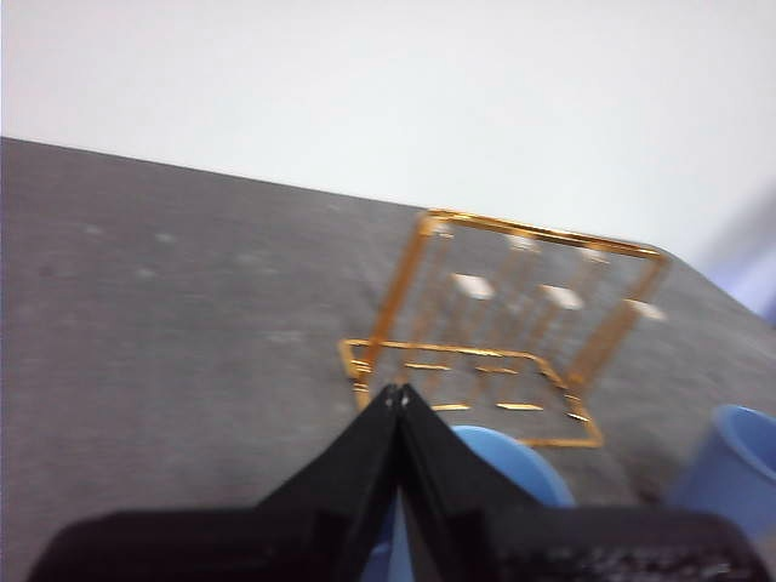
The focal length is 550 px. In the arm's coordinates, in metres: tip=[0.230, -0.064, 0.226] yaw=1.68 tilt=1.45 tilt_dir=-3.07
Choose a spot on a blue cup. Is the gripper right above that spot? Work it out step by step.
Blue cup: pixel (514, 461)
Going straight down, the gripper lands: below the image
Gap right in the image ~ 0.104 m
Gap up in the image ~ 0.118 m
Image right, in the arm's axes = (cos(yaw), sin(yaw)) = (cos(1.68), sin(1.68)) = (-0.109, 0.994)
Image up, in the arm's axes = (-sin(yaw), cos(yaw)) = (-0.994, -0.109)
Move = gap right * image right + gap up * image up = 0.104 * (-0.109, 0.994) + 0.118 * (-0.994, -0.109) = (-0.129, 0.091) m
Goal = tip + move = (0.230, -0.064) + (-0.129, 0.091) = (0.101, 0.027) m
Distance to move = sqrt((-0.129)**2 + 0.091**2) = 0.158 m
Lined up (within 0.02 m)? 0.158 >= 0.02, so no
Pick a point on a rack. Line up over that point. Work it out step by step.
Rack: pixel (535, 230)
Going straight down, the gripper lands: below the image
Gap right in the image ~ 0.117 m
Gap up in the image ~ 0.277 m
Image right, in the arm's axes = (cos(yaw), sin(yaw)) = (cos(1.68), sin(1.68)) = (-0.109, 0.994)
Image up, in the arm's axes = (-sin(yaw), cos(yaw)) = (-0.994, -0.109)
Move = gap right * image right + gap up * image up = 0.117 * (-0.109, 0.994) + 0.277 * (-0.994, -0.109) = (-0.288, 0.086) m
Goal = tip + move = (0.230, -0.064) + (-0.288, 0.086) = (-0.058, 0.022) m
Distance to move = sqrt((-0.288)**2 + 0.086**2) = 0.301 m
Already lined up (within 0.02 m)? 0.301 >= 0.02, so no
